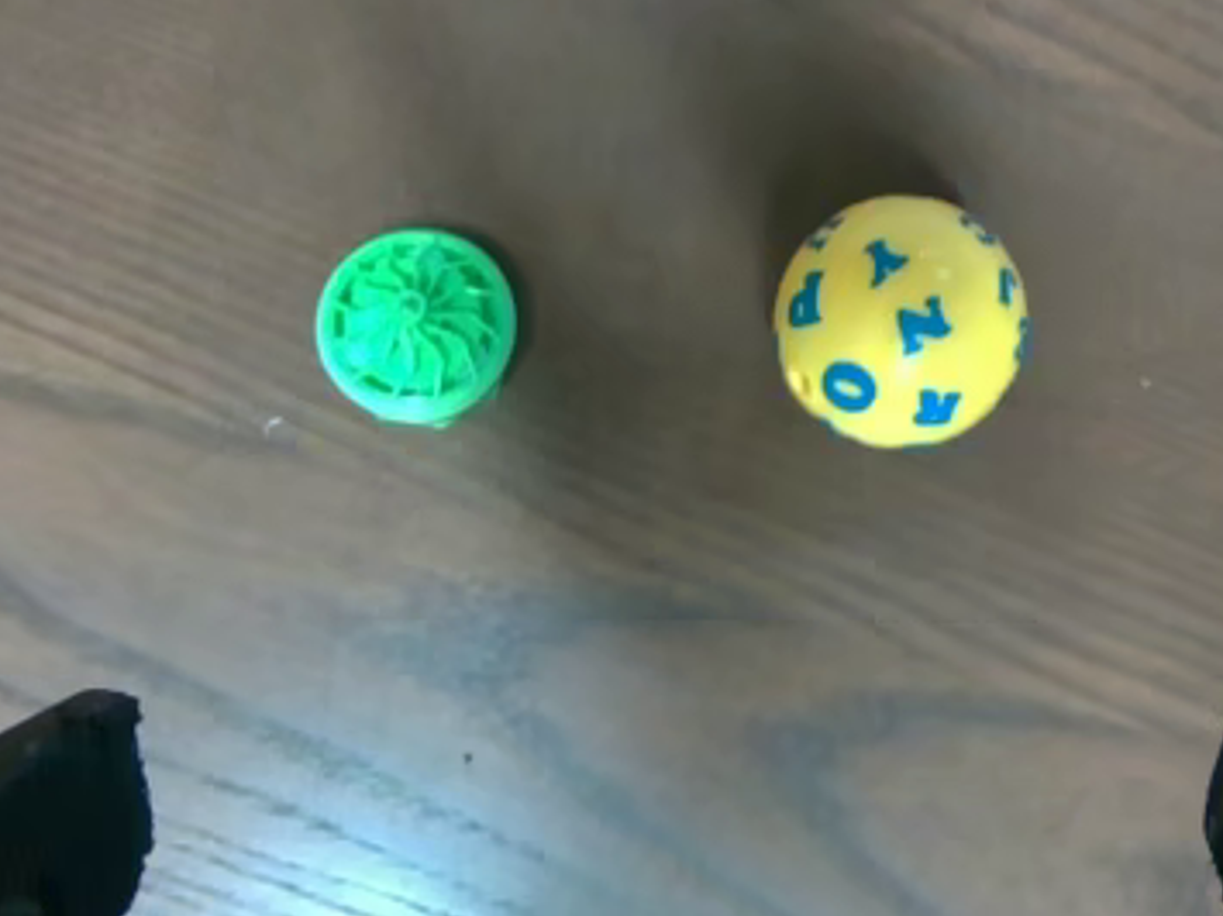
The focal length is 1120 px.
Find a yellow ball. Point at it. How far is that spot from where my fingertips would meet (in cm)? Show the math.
Where the fingertips would meet: at (652, 754), depth ≈ 9.5 cm
Yellow ball: at (904, 308), depth ≈ 26.5 cm
Forward = object depth - fingertip depth = 26.5 - 9.5 = 17.0 cm
Right of the fingertips ≈ 5.8 cm
Down from the fingertips ≈ -4.6 cm
Straight-line distance = √(forward² + right² + down²) = √(17.0² + 5.8² + (-4.6)²) = 18.5 cm
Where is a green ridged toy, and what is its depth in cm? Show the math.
Pixel: (415, 304)
Edge pixels: (318, 327), (515, 327)
Size in pixels = 515 - 318 = 197 px
Real size ≈ 5.1 cm
Distance = focal length × real size / size in pixels = 1120 × 5.1 / 197 = 29.0 cm
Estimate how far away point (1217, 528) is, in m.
0.327
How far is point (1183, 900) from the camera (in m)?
0.302
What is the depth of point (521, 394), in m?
0.317
